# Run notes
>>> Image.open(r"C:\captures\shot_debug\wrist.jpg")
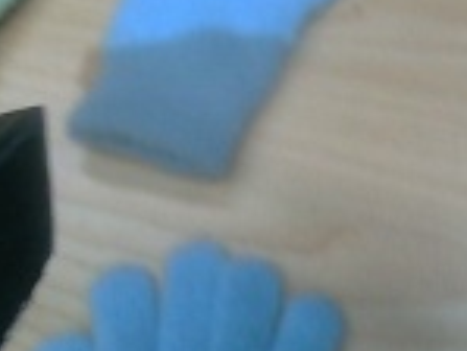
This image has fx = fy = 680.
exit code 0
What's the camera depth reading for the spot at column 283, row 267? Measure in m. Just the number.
0.223

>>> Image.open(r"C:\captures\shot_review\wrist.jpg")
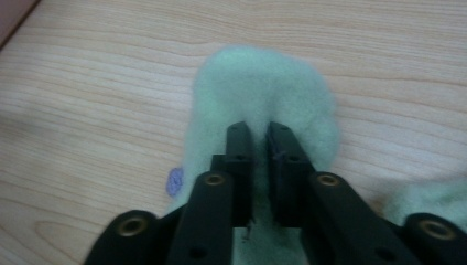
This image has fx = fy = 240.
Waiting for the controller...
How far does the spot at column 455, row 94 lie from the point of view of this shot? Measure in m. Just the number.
0.119

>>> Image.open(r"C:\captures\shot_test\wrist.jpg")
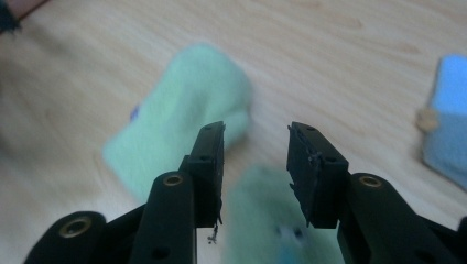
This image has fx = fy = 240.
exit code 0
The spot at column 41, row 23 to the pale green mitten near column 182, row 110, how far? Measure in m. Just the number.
0.183

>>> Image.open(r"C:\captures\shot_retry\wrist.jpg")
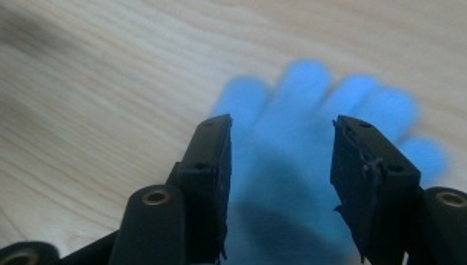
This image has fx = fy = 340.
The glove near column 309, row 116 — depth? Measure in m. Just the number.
0.127

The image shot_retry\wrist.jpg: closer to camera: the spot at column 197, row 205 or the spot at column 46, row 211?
spot at column 197, row 205

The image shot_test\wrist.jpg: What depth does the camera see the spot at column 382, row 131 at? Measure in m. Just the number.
0.172

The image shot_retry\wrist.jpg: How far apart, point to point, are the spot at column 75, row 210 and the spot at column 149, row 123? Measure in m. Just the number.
0.045

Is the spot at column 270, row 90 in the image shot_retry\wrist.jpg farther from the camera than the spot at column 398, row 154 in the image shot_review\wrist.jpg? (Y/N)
Y

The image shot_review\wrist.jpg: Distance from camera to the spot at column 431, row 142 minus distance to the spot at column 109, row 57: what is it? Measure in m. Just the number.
-0.049

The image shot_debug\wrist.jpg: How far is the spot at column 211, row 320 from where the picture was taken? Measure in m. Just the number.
0.207

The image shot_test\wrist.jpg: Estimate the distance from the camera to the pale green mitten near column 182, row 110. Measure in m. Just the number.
0.161

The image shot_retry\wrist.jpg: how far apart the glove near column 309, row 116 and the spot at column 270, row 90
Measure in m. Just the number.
0.028

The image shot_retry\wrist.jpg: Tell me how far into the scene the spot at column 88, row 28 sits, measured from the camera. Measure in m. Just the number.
0.174

